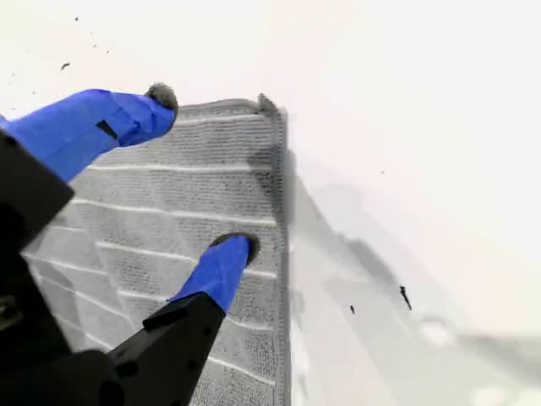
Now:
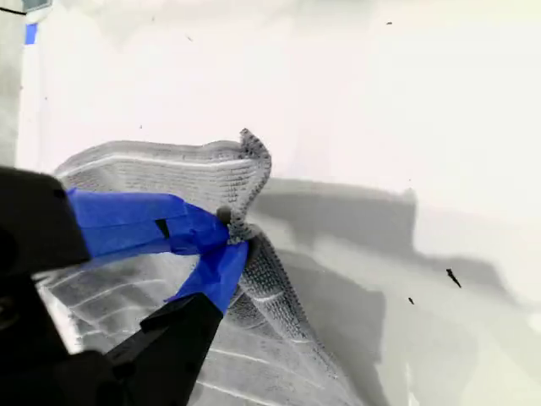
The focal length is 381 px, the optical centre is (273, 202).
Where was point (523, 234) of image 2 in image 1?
[499, 269]
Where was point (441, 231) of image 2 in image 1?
[406, 241]
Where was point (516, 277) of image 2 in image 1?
[475, 314]
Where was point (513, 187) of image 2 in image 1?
[504, 211]
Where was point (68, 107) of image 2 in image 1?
out of view
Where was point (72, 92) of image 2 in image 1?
out of view
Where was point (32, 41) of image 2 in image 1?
out of view
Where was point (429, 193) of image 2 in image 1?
[404, 194]
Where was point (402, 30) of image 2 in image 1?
out of view
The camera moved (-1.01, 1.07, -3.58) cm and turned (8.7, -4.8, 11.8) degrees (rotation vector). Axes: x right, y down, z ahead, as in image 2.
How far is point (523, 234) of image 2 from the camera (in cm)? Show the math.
Same point in image 1: (499, 269)
Lens distortion: small
With the camera's turn undone = (499, 269) rotated by (-8.7, 4.8, -11.8) degrees = (569, 280)
Disparity in x = 569 − 523 = 46 px
Pixels from centre = 569 − 273 = 296 px
Depth = (focal length × move right − pixels from centre × move ahead) ÷ disparity = (381 × (-1.01) − 296 × (-3.58)) ÷ 46 = (-384.81 − (-1059.68)) ÷ 46 = 674.87 ÷ 46 = 14.7 cm
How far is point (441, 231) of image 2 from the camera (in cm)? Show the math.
Same point in image 1: (406, 241)
Lens distortion: small
With the camera's turn undone = (406, 241) rotated by (-8.7, 4.8, -11.8) degrees = (458, 269)
Disparity in y = 269 − 231 = 38 px
Pixels from centre = 269 − 202 = 67 px
Depth = (focal length × move down − pixels from centre × move ahead) ÷ disparity = (381 × 1.07 − 67 × (-3.58)) ÷ 38 = (407.67 − (-239.86)) ÷ 38 = 647.53 ÷ 38 = 17.0 cm
